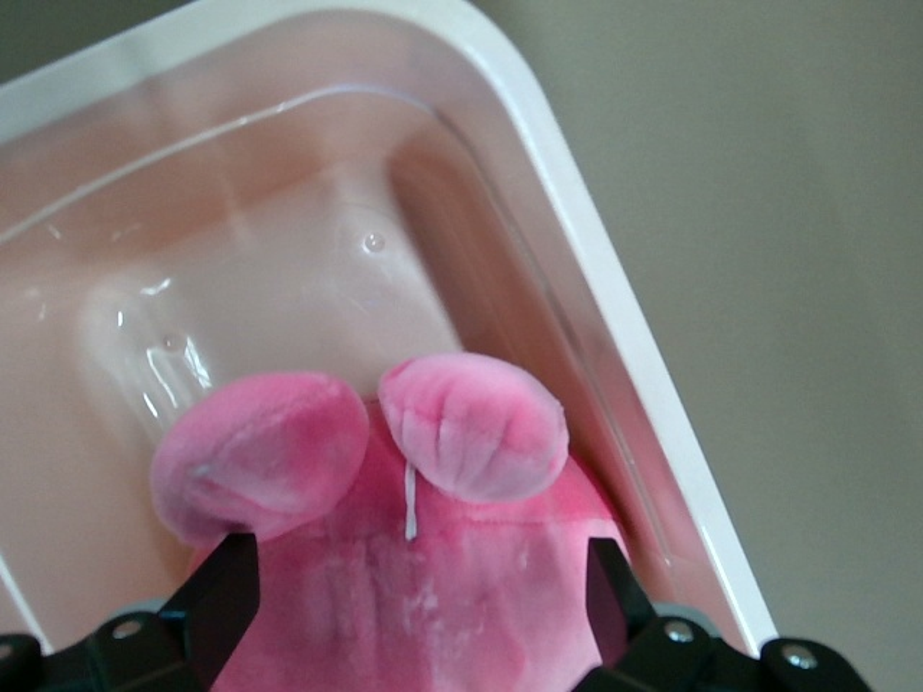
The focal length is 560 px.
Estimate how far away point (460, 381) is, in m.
0.168
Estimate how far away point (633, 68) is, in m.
0.295
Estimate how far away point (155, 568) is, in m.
0.259
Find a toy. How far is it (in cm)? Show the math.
Position in the image: (424, 515)
Edges: (166, 522), (615, 522)
Size in pixels = 615 - 166 = 449 px
True size ≈ 14.4 cm
Distance from the camera = focal length · true size / size in pixels = 560 · 14.4 / 449 = 18.0 cm
